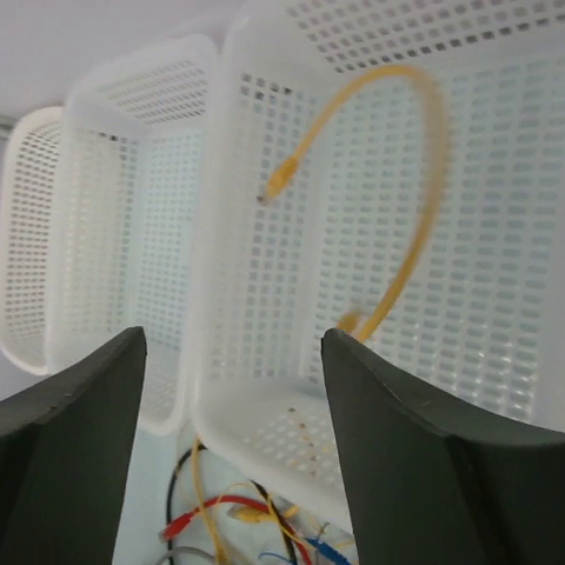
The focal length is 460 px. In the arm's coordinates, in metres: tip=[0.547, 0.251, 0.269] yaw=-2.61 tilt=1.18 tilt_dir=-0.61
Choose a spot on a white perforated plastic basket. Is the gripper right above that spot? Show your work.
White perforated plastic basket: at (492, 320)
Going straight down, the gripper lands at: (476, 336)
Error right in the picture: about 0.011 m
Error up in the picture: about 0.010 m
Picture right, in the arm's axes = (cos(yaw), sin(yaw)) = (cos(-2.61), sin(-2.61)) = (-0.862, -0.507)
Picture up, in the arm's axes = (-sin(yaw), cos(yaw)) = (0.507, -0.862)
Move = error right * picture right + error up * picture up = 0.011 * (-0.862, -0.507) + 0.010 * (0.507, -0.862) = (-0.004, -0.014) m
Target = tip + move = (0.547, 0.251) + (-0.004, -0.014) = (0.543, 0.237) m
Length of the move = sqrt((-0.004)^2 + (-0.014)^2) = 0.015 m
Lined up (within 0.02 m)? 0.015 < 0.02, so yes
